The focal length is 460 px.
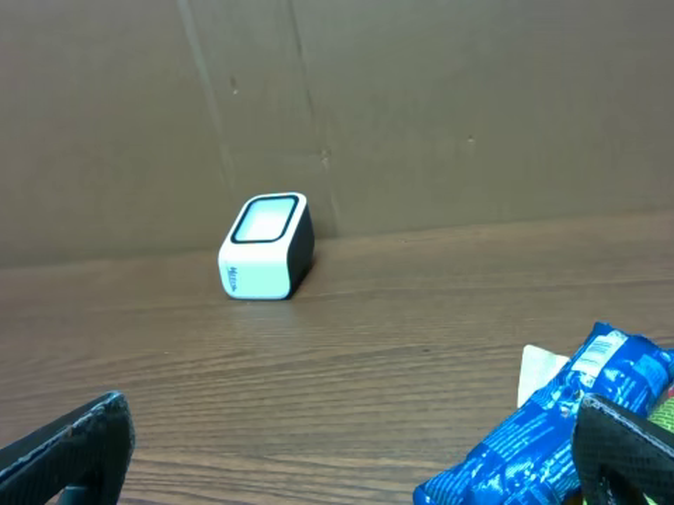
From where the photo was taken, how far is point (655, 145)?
1.724 ft

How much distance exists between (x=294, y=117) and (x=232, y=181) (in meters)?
0.139

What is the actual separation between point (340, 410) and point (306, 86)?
41.4 centimetres

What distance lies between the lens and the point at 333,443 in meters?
0.324

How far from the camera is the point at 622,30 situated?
1.585ft

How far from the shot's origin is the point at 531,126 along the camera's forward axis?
0.549 meters

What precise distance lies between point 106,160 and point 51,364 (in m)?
0.341

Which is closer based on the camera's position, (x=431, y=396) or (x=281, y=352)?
(x=431, y=396)

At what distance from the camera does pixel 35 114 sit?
698mm

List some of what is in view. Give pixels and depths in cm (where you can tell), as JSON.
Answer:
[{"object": "white barcode scanner", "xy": [267, 247], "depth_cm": 51.9}, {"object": "blue packet", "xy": [566, 435]}]

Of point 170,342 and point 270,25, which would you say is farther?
point 270,25

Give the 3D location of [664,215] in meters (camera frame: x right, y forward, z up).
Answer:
(0.394, 0.530, 0.045)

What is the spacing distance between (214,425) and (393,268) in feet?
0.896

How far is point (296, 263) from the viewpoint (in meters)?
0.541

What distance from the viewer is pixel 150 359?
467 millimetres

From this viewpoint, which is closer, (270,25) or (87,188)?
(270,25)

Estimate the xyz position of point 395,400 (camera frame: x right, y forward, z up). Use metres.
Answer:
(0.045, 0.350, -0.114)

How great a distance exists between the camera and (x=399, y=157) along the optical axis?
603mm
